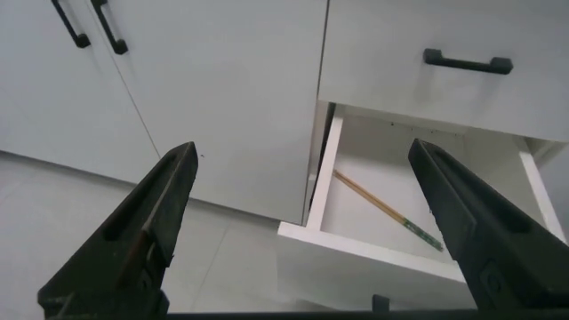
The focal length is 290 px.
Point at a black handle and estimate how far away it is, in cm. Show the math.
Location: (500, 66)
Edges: (423, 56), (512, 67)
Apparent span = √((512 − 423)² + (67 − 56)²) = 90 px
Physical span ≈ 10.2 cm
Depth = focal length × physical span / apparent span = 290 × 10.2 / 90 = 32.9 cm
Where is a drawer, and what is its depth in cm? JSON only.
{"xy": [378, 78], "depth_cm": 39.8}
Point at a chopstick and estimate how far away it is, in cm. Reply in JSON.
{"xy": [397, 217], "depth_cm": 52.1}
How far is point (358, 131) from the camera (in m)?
0.66
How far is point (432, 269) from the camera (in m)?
0.29
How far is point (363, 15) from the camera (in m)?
0.34
